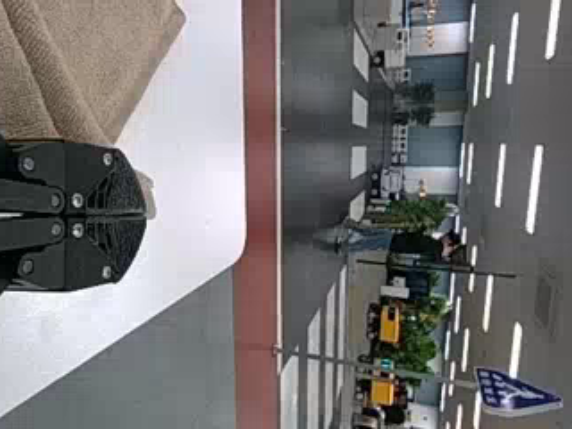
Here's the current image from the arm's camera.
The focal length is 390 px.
Q: Not the pixel distance, the real one: how far is the spot at (528,75) from the spot at (224,365)?
A: 21.9 ft.
Q: Pick the farther one: the spot at (431,215) or the spot at (224,365).
A: The spot at (431,215).
Q: What depth would a depth sensor at the camera report for the spot at (528,240)?
A: 19.0 ft.
Q: distance from the spot at (431,215) to the spot at (240,108)?
A: 29.7 ft.
Q: what is distance of the spot at (342,163) to the camera
A: 19.0 ft.
Q: what is distance between the spot at (281,50) and the spot at (528,240)
A: 15.9 ft.
Q: Does the spot at (528,75) or the spot at (240,108) sit farther from the camera?
A: The spot at (528,75).
Q: Find the depth of the spot at (281,50).
A: 10.0 ft.
